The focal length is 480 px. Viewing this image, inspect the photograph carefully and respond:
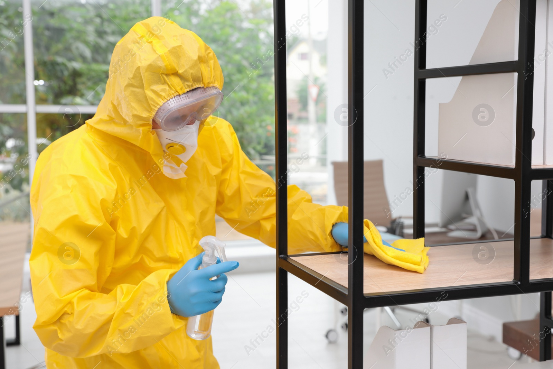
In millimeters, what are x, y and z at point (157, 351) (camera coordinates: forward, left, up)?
(1164, 289, -407)

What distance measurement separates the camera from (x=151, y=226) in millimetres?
1178

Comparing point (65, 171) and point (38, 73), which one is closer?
point (65, 171)

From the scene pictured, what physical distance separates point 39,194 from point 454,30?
3.17 m

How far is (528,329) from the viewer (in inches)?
89.7

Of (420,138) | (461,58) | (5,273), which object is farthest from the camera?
(461,58)

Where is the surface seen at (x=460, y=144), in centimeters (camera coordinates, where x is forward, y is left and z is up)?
(102, -39, 9)

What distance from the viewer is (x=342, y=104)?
14.6 feet

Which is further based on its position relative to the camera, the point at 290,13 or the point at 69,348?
the point at 290,13

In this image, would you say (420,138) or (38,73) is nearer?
(420,138)

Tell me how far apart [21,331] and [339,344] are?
208 cm

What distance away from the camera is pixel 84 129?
1.21 meters

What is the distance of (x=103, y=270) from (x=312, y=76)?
378 centimetres

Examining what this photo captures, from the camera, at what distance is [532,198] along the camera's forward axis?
9.25 ft

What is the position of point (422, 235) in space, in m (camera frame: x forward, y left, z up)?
(1.18, -0.36, -0.13)

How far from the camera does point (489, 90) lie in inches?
37.1

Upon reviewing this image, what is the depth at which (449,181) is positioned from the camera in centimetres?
285

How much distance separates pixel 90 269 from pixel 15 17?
351cm

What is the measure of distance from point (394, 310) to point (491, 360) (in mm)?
842

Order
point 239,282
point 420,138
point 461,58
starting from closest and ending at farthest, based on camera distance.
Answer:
1. point 420,138
2. point 461,58
3. point 239,282

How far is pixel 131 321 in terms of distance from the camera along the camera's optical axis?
974 mm

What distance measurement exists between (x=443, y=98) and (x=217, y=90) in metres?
2.89

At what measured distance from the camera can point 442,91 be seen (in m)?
3.65
